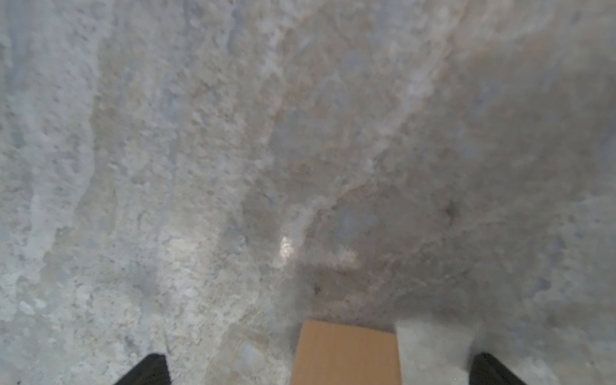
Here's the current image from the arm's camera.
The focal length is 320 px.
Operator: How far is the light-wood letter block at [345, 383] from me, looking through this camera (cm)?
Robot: 8.2 cm
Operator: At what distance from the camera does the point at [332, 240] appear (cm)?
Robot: 8.9 cm
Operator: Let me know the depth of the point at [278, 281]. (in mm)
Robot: 98 mm
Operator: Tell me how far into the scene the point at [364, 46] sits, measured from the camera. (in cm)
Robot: 6.8 cm
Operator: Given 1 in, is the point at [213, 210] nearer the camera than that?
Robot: no
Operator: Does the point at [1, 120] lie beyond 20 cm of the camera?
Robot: no
